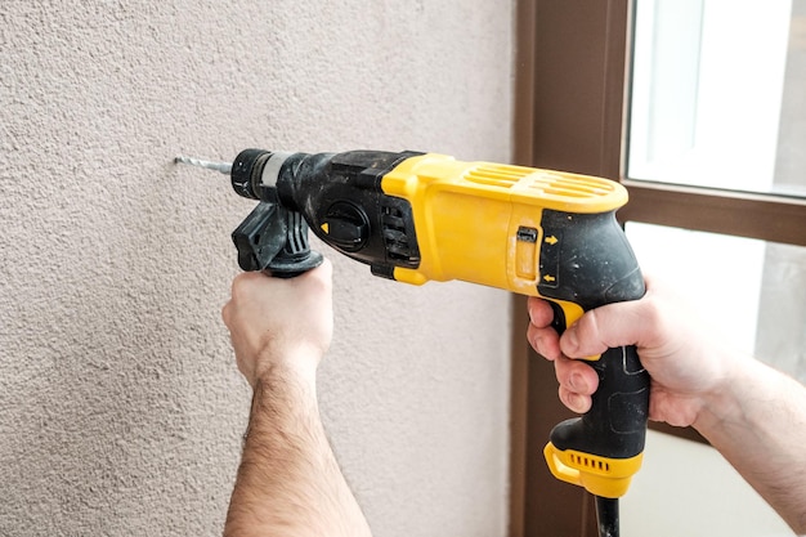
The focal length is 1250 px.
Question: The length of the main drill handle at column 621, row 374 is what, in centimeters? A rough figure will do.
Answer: 23 centimeters.

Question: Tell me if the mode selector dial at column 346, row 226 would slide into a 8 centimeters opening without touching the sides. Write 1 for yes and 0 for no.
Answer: 1

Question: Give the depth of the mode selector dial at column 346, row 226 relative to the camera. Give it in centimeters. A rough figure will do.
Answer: 97 centimeters.

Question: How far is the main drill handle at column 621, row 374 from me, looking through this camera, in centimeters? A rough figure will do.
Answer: 100 centimeters.

